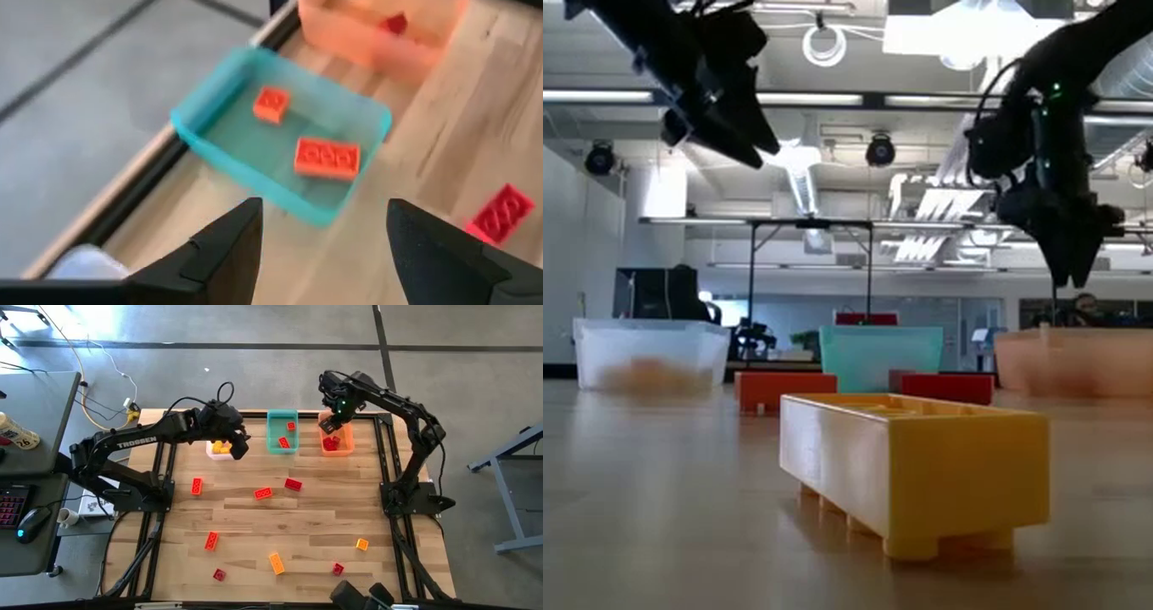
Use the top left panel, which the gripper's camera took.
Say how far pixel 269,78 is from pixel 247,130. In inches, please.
2.6 inches
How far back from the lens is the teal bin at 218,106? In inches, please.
15.6 inches
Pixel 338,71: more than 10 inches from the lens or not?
yes
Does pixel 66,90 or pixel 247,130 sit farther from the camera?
pixel 66,90
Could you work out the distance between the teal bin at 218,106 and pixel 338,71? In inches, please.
6.3 inches
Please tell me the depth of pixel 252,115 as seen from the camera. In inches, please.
16.1 inches
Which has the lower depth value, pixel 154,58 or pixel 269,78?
pixel 269,78
